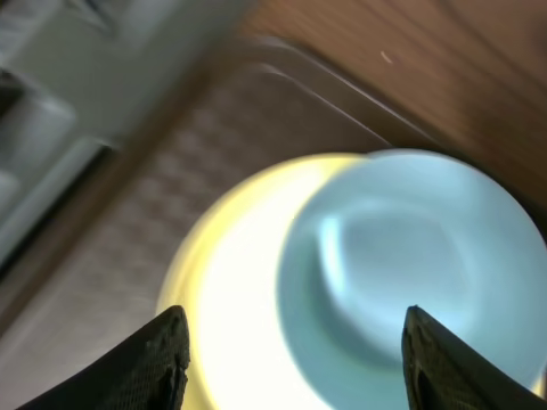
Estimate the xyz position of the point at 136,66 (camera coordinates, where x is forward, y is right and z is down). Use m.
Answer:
(0.203, -0.074, -0.075)

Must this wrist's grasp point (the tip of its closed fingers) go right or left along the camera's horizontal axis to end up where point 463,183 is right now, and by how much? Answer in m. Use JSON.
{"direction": "right", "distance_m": 0.079}

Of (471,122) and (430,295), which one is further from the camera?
(471,122)

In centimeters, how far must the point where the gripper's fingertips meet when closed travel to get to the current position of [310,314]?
9.0

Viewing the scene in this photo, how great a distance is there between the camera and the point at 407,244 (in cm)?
18.9

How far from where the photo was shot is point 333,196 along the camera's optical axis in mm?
172

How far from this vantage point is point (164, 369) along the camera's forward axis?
0.080m

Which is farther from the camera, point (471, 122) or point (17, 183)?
point (471, 122)

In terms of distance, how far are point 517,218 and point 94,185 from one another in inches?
8.58

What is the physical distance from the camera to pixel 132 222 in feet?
0.704

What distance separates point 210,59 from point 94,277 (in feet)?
0.471

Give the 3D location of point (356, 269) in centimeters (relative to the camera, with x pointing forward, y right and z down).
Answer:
(19.0, 4.3, 3.3)

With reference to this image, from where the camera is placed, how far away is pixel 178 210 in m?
0.213

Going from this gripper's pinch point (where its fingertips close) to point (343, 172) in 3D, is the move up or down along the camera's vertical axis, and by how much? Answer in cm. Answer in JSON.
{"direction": "up", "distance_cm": 4.9}

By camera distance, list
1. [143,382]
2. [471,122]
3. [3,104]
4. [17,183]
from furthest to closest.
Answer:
[471,122]
[17,183]
[3,104]
[143,382]

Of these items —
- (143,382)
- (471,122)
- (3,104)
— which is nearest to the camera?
(143,382)

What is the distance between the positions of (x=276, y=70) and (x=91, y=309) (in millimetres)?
173

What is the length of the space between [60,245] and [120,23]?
0.125 metres

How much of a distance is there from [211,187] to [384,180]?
0.098 metres

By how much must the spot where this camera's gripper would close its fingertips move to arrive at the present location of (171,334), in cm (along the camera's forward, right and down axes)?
(-1.0, -2.7, -0.5)

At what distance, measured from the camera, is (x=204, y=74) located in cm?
22.4

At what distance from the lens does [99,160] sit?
21.2 centimetres

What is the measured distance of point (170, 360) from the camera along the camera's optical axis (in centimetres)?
8.2

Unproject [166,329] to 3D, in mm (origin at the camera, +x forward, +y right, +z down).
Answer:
(84, -24, 28)

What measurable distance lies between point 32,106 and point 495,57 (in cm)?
24.8

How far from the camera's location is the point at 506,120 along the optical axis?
0.679ft

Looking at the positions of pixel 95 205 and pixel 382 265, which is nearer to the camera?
pixel 382 265
